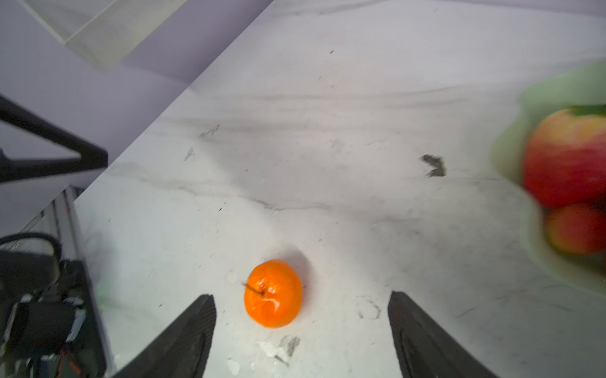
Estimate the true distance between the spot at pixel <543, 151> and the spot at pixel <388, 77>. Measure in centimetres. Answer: 21.6 centimetres.
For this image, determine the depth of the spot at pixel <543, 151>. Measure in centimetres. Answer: 16.2 centimetres.
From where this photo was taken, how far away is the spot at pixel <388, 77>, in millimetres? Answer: 327 millimetres.
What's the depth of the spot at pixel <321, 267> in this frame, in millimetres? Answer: 242 millimetres.
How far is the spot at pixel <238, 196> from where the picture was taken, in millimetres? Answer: 321 millimetres.
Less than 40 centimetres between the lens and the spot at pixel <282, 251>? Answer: Yes.
